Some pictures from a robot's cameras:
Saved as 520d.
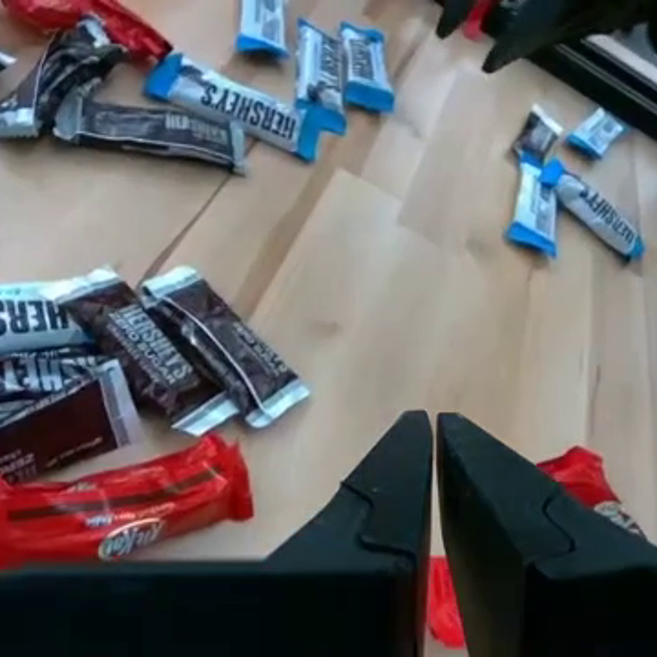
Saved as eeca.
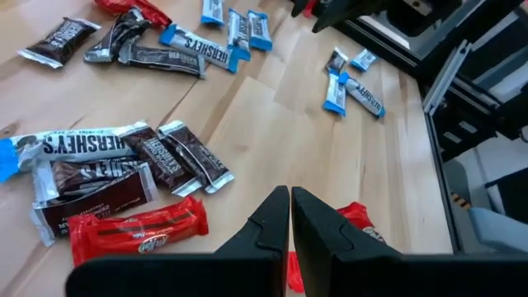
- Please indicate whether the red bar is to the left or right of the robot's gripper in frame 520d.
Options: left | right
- left
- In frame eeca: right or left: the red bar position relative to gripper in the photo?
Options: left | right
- left
